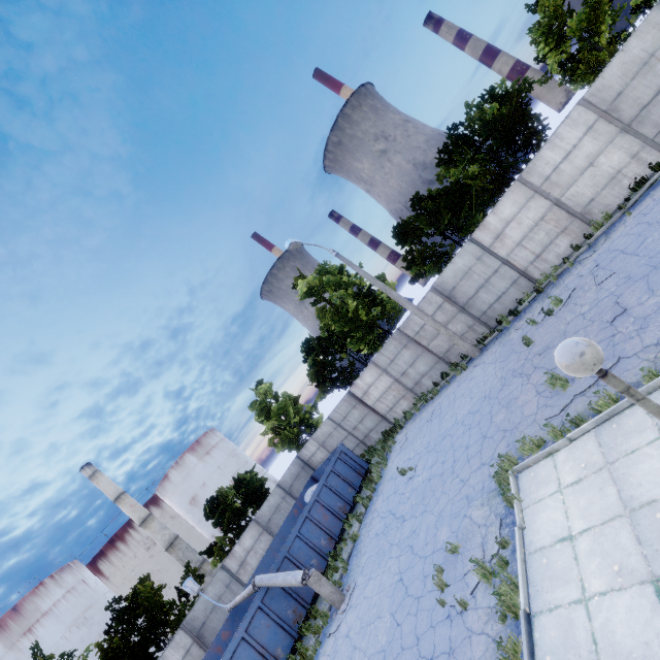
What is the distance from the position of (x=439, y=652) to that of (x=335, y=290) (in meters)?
17.4

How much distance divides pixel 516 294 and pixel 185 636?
74.6 feet

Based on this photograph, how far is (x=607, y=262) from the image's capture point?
10.7 meters

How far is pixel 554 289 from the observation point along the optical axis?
13086mm

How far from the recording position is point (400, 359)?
19.1m

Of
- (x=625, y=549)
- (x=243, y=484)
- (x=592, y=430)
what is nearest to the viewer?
(x=625, y=549)

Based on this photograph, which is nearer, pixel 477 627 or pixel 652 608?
pixel 652 608

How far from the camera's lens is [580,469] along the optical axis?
6.36 meters

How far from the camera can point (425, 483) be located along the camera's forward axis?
469 inches

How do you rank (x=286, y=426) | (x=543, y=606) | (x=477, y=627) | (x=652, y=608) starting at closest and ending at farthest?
(x=652, y=608) < (x=543, y=606) < (x=477, y=627) < (x=286, y=426)

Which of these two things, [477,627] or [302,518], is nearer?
[477,627]

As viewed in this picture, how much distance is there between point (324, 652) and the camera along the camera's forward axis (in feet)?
34.1

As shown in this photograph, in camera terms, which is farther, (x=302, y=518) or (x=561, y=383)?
(x=302, y=518)

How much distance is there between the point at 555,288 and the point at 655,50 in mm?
7963

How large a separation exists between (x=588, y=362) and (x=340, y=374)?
23.0 metres

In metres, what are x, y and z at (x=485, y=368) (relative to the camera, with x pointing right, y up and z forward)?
(6.60, -1.65, 14.04)

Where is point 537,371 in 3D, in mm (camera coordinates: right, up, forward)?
(6356, -1277, 10094)

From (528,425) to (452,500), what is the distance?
10.2 feet

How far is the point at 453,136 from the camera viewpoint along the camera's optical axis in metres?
17.2

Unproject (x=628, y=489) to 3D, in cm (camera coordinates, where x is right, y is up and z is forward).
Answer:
(478, -255, 529)

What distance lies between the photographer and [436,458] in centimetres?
1245

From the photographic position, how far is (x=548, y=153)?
12875 millimetres

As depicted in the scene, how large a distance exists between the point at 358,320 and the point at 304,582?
1295 cm
